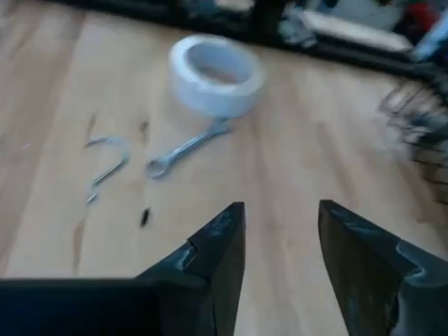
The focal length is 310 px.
How much farther away does the loose hook @ [124, 162] sit than the surface at [64, 246]? I need it in millimeters. No need to be exact. Don't use digits.

Fifty-eight millimetres.

How much farther away does the surface at [445, 134] sit than the surface at [114, 173]? I need it in millimeters. No need to be exact. Don't use digits.

One hundred eleven millimetres.

How much farther away does the surface at [12, 136] sit than the surface at [377, 305]? I need it in millimeters. No need to be exact. Don't use digits.

Two hundred twenty-two millimetres.

How much farther away does the surface at [286, 17] sit than the surface at [258, 246]? I need it in millimeters. No need to be exact. Don't use digits.

Two hundred twenty-eight millimetres.

Kindly provide the distance between the surface at [64, 246] and the loose hook @ [124, 162]. I need it in millimeters. No need to be exact. Don't use digits.

Ninety-one millimetres.

